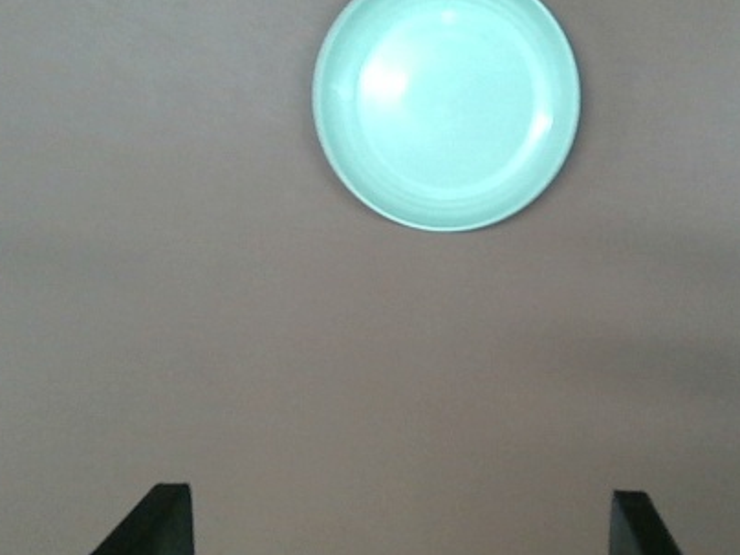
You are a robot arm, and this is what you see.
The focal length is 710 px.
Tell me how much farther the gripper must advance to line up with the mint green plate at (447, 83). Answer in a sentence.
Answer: Along where the gripper points, the separation between its tips and the mint green plate at (447, 83) is 407 millimetres.
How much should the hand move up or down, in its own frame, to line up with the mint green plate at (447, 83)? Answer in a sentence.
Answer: The TCP, moving up or down in the gripper frame to center on the mint green plate at (447, 83), needs to go 163 millimetres up.
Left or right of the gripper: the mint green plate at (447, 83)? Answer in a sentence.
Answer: The mint green plate at (447, 83) is positioned to the gripper's right.
